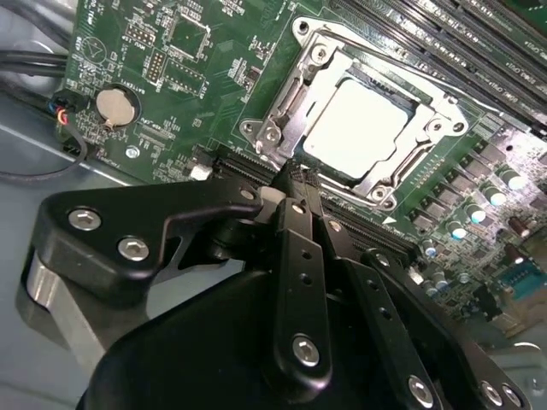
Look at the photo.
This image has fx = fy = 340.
- the cpu cover at (286, 102) camera range: 16.7 cm
- the green motherboard at (172, 77) distance to camera: 17.1 cm
- farthest of the coin battery at (115, 106) and the spot at (395, 251): the spot at (395, 251)
- the spot at (53, 20) distance from lens: 17.4 cm
- further back: the spot at (100, 20) or the spot at (326, 254): the spot at (100, 20)
- the green motherboard at (172, 77) to the cpu cover at (286, 102) straight line: 6.0 cm
- farther of the spot at (509, 260) and the spot at (69, 75): the spot at (509, 260)
- the spot at (325, 31) depth: 15.1 cm
